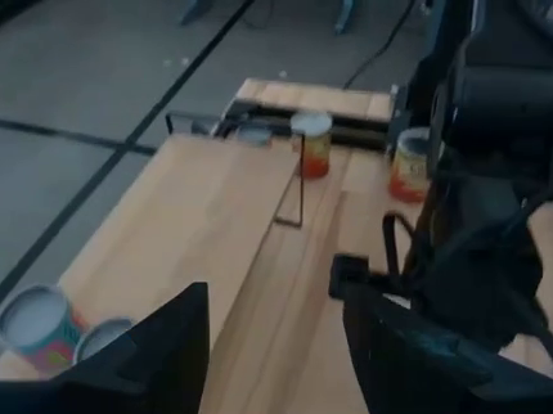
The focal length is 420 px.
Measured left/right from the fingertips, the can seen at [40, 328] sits 19.2 centimeters to the left.
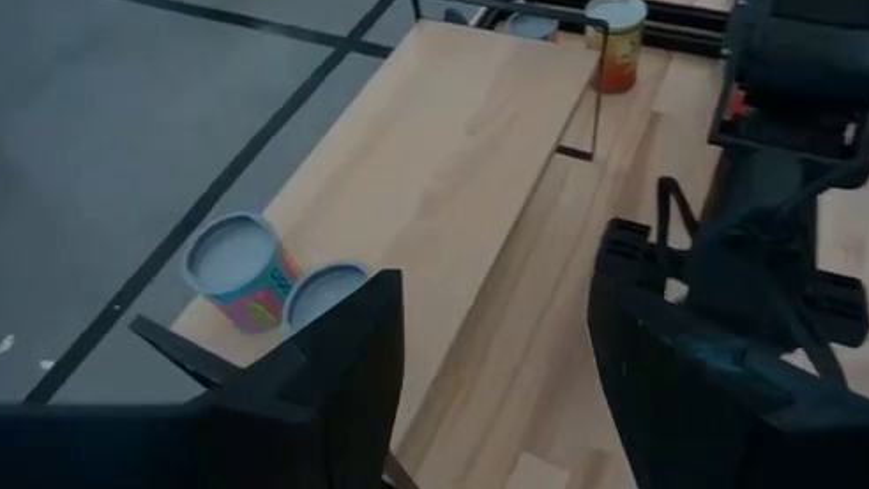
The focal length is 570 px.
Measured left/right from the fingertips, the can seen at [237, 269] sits 15.6 centimeters to the left.
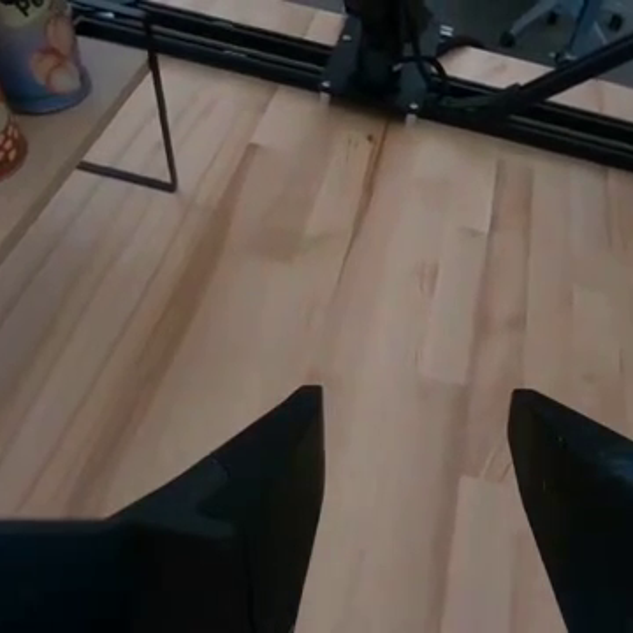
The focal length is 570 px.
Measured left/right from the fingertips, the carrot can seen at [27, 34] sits 23.3 centimeters to the left.
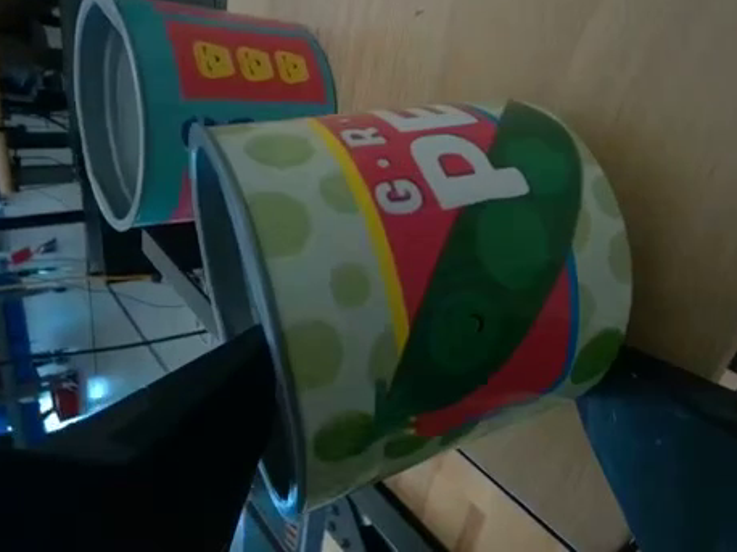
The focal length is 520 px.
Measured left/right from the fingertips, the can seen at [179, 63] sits 6.2 centimeters to the left.
